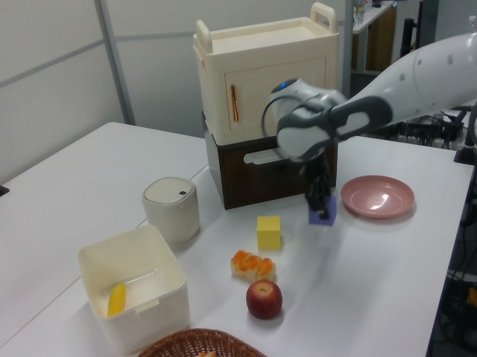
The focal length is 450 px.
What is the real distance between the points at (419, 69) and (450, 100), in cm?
6.7
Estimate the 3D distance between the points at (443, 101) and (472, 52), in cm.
8.6
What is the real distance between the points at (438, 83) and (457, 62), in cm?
4.0
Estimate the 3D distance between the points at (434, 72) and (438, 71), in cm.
0.7
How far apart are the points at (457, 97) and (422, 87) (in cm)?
5.4
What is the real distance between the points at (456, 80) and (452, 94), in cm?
2.5
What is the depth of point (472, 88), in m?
0.669
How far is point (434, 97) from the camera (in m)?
0.709
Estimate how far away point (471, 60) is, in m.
0.651
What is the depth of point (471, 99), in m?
0.695
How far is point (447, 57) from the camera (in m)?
0.676
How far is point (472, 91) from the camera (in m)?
0.675
